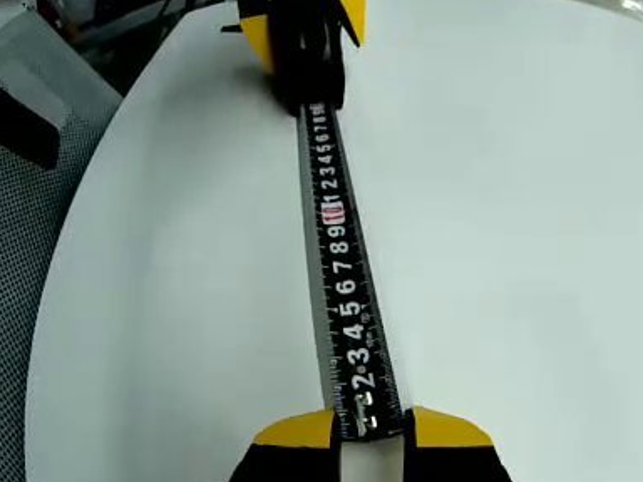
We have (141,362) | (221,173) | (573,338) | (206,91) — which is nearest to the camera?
(573,338)

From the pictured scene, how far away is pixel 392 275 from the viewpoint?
0.516 ft

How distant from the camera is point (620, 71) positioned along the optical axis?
24.2 centimetres

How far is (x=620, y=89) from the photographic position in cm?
22.3

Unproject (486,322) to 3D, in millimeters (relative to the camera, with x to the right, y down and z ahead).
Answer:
(70, 36, 139)

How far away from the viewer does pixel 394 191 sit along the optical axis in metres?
0.183

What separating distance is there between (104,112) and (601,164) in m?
0.444

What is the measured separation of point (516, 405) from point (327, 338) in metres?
0.083

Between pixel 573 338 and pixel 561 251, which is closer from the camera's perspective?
pixel 573 338

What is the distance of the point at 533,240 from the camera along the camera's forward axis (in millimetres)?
156

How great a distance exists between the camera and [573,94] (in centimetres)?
21.9

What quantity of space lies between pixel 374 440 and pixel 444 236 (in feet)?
0.327

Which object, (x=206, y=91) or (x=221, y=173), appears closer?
(x=221, y=173)

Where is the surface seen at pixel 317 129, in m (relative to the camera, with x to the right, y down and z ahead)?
(-0.004, -0.069, 0.213)

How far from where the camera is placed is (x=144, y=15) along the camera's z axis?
90.0 centimetres

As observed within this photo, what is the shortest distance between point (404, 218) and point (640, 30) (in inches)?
22.97

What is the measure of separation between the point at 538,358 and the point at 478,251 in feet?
0.193

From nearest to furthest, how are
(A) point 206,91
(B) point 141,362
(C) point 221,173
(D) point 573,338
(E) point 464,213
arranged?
(D) point 573,338 → (B) point 141,362 → (E) point 464,213 → (C) point 221,173 → (A) point 206,91

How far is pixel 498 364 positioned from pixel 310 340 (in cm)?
8.0

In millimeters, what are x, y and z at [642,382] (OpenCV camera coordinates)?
(147, 70, 106)

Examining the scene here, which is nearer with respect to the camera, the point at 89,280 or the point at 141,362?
the point at 141,362

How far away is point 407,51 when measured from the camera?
0.876ft

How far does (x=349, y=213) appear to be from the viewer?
0.173 meters
